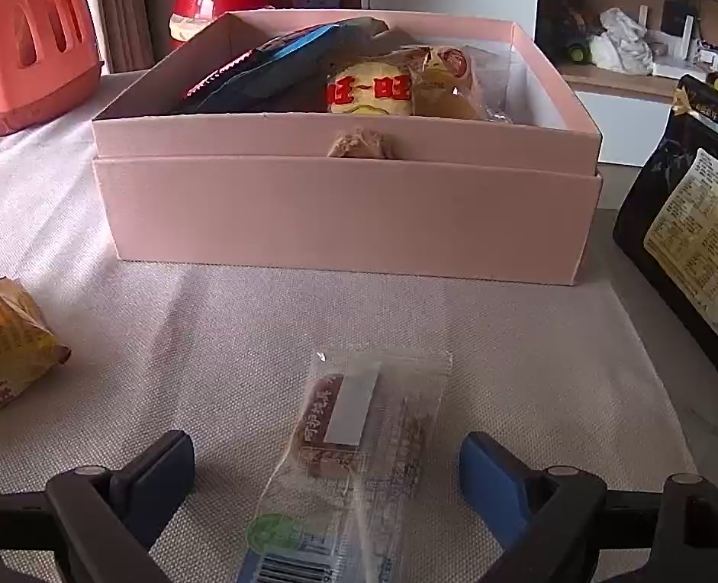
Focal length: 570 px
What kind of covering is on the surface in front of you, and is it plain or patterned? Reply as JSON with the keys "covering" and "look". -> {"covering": "tablecloth", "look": "plain"}
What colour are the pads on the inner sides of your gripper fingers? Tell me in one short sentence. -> The pads on my gripper fingers are dark blue.
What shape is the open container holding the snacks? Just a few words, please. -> Rectangular, with straight sides
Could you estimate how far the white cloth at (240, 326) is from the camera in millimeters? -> 205 mm or so.
